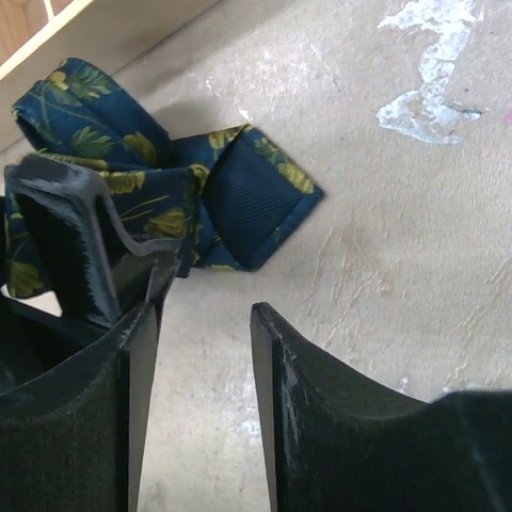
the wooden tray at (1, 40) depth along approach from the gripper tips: 0.204m
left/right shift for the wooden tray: 0.126m to the left
